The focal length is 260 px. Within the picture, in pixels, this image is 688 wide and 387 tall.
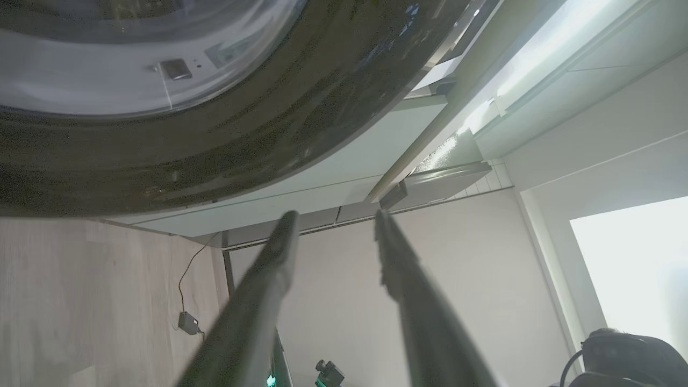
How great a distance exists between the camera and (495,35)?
0.33 m

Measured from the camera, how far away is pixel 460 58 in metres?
0.38
